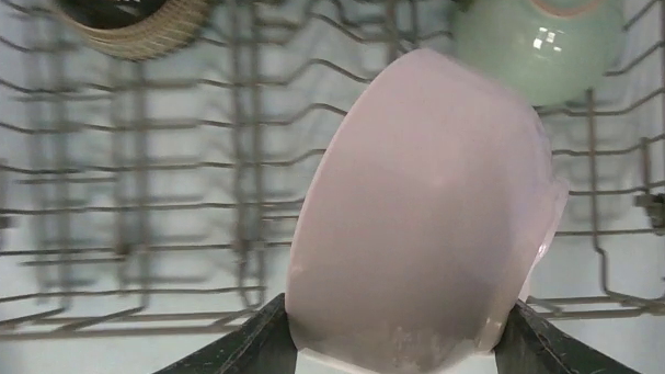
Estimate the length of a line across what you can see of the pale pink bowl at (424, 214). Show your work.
Real size ≈ 9.3 cm
Edge pixels: (353, 370), (494, 82)
Apparent size = √((494 - 353)² + (370 - 82)²) = 321 px
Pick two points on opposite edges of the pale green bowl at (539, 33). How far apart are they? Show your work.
Real size ≈ 11.4 cm
Edge pixels: (453, 44), (622, 44)
Apparent size = 622 - 453 = 169 px
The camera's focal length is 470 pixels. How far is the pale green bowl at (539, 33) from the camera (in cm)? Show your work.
Depth = focal length × real size / apparent size = 470 × 11.4 / 169 = 31.7 cm
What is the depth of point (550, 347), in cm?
9.8
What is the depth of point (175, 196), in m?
0.341
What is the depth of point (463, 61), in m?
0.334
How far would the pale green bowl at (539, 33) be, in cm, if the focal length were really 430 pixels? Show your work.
Depth = focal length × real size / apparent size = 430 × 11.4 / 169 = 29.0 cm
